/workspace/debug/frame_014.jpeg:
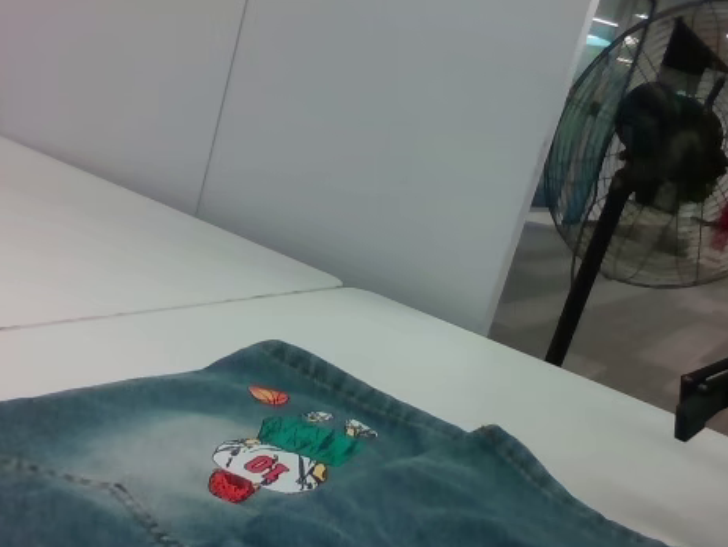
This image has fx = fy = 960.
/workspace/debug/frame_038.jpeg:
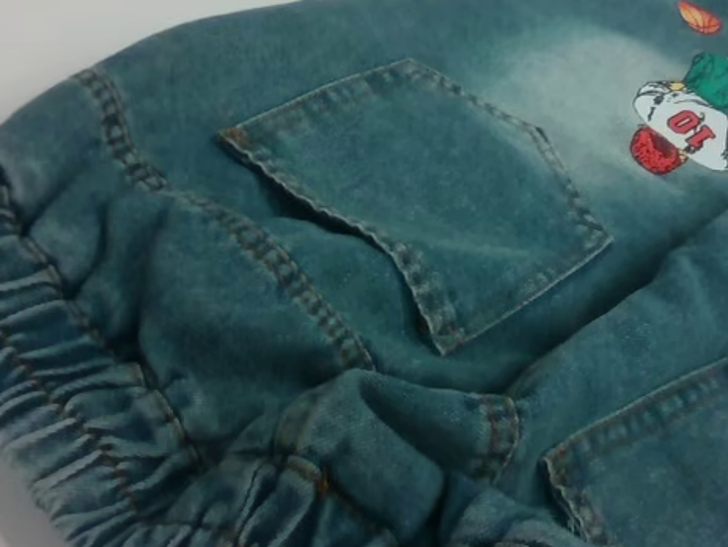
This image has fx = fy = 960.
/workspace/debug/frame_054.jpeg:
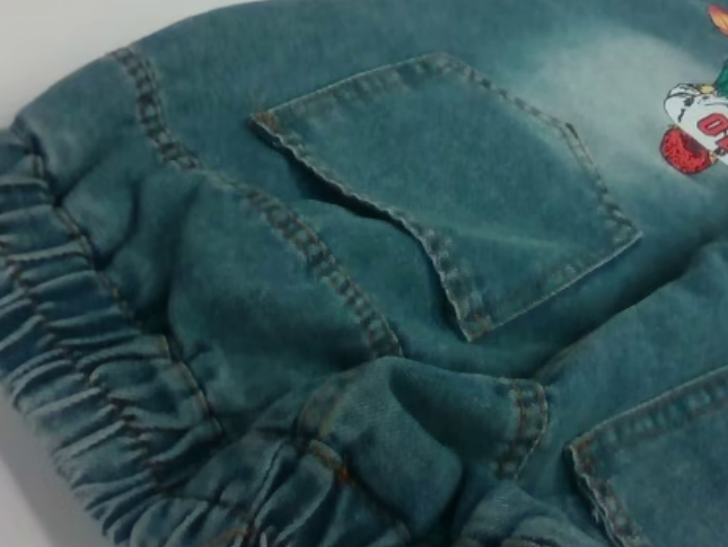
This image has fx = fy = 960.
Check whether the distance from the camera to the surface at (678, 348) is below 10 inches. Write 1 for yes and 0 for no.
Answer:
0
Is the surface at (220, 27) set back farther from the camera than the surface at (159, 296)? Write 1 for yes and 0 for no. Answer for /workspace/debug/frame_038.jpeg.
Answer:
1
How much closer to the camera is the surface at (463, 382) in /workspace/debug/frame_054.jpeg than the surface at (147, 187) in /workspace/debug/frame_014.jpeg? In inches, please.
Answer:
35.9 inches
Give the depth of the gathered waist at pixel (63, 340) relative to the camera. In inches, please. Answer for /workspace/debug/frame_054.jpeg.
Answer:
about 9.4 inches
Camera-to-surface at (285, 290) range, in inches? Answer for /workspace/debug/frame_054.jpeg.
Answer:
about 10.4 inches
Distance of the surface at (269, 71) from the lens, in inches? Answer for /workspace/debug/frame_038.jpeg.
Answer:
about 13.9 inches
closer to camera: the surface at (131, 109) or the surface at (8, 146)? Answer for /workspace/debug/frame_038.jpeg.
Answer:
the surface at (8, 146)
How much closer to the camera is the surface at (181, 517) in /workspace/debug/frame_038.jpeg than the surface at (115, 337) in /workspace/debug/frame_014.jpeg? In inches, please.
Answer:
16.8 inches
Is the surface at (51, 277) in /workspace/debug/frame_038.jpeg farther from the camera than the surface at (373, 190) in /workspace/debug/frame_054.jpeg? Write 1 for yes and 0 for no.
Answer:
0
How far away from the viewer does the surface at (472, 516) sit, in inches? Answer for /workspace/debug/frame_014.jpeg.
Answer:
about 19.5 inches
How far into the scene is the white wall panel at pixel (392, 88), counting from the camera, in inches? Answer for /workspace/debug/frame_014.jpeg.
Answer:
about 40.3 inches
